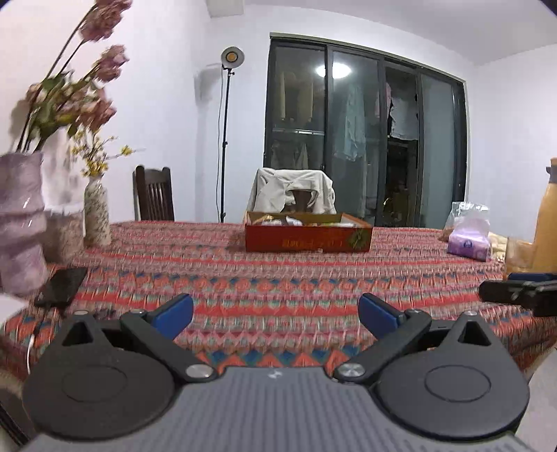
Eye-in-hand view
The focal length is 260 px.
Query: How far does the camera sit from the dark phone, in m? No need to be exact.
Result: 0.3 meters
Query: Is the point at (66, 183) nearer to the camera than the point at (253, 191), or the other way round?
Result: The point at (66, 183)
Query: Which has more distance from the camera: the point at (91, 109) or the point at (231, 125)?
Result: The point at (231, 125)
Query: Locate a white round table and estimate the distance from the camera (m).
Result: Not in this picture
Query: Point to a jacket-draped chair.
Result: (294, 190)
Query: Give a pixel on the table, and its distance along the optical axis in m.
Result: (279, 278), 0.5 meters
